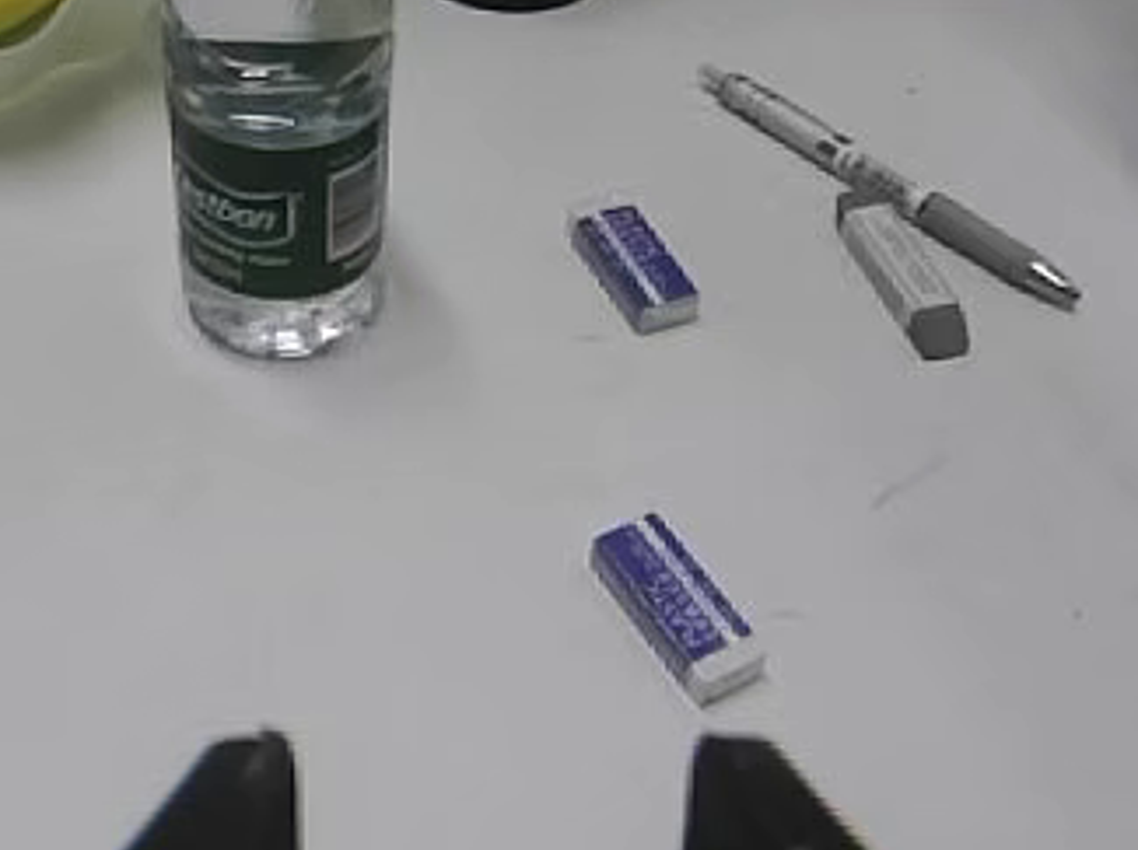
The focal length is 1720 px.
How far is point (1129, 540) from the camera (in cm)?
46.2
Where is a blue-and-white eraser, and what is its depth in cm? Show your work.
Location: (639, 557)
Edges: (616, 526), (737, 685)
Apparent span = √((737 − 616)² + (685 − 526)²) = 200 px
Actual span ≈ 5.1 cm
Depth = focal length × actual span / apparent span = 1720 × 5.1 / 200 = 43.9 cm
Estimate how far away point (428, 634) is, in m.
0.426
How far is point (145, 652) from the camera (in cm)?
41.8
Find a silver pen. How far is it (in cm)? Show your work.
Location: (765, 110)
Edges: (701, 69), (1076, 300)
Apparent span = √((1076 − 701)² + (300 − 69)²) = 440 px
Actual span ≈ 14.7 cm
Depth = focal length × actual span / apparent span = 1720 × 14.7 / 440 = 57.5 cm
